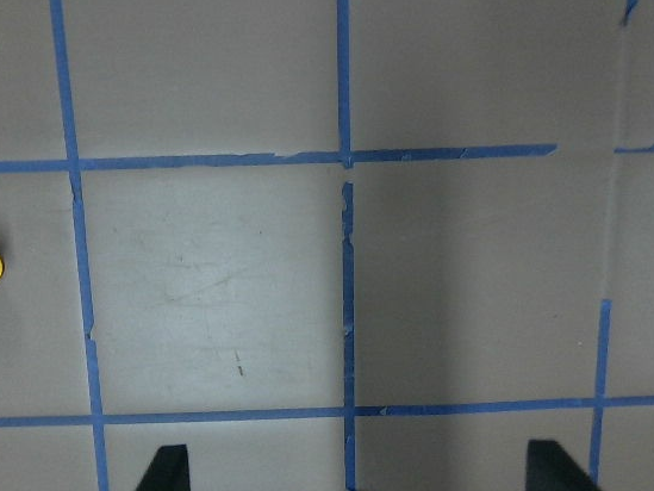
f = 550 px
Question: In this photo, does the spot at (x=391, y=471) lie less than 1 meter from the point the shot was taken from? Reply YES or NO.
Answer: YES

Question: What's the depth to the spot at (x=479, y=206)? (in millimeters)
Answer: Close to 505 millimeters.

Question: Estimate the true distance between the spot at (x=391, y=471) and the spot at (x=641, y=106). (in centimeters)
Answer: approx 40.8 centimeters

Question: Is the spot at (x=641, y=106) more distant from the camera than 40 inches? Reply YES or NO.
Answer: NO

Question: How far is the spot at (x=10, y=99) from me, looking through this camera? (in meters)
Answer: I'd estimate 0.469 meters.

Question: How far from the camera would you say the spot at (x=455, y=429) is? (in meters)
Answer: It's 0.537 meters away.

